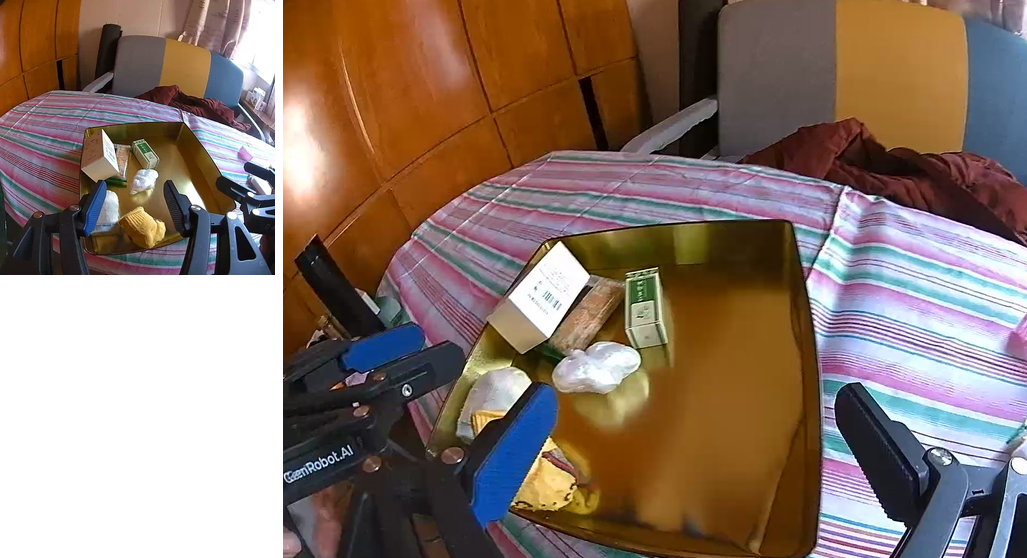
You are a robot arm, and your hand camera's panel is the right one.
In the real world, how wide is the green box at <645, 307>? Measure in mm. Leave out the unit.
33
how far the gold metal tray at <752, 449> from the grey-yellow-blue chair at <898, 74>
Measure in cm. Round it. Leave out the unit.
93
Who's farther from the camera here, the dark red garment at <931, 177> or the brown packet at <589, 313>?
dark red garment
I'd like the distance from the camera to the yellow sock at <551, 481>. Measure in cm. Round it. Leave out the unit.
17
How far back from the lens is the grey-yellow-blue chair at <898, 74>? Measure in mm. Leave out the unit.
624
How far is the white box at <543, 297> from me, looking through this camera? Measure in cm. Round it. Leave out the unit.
27
